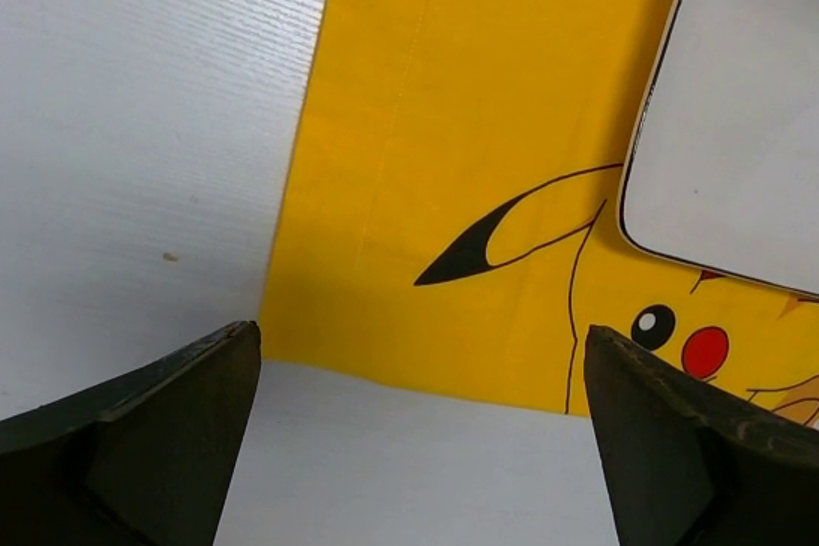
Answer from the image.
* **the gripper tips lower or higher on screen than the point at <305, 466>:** Higher
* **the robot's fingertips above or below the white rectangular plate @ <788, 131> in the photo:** Below
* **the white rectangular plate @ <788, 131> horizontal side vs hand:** Right
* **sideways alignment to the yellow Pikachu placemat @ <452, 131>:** Right 1 centimeter
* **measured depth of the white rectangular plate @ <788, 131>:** 33 centimeters
